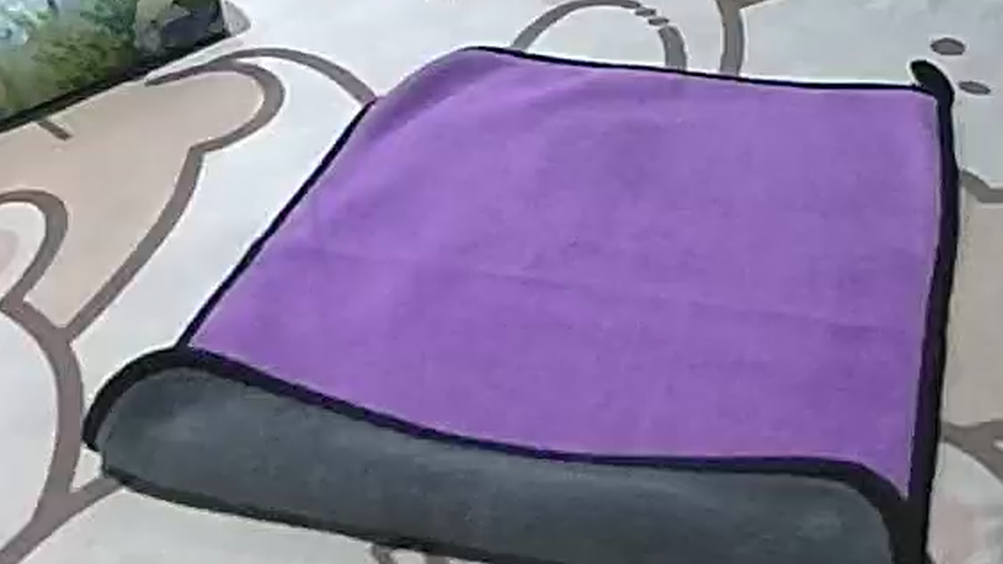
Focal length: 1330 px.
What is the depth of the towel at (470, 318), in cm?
53.7
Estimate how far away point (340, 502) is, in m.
0.436
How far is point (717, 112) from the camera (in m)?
0.646
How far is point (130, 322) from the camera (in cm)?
53.0
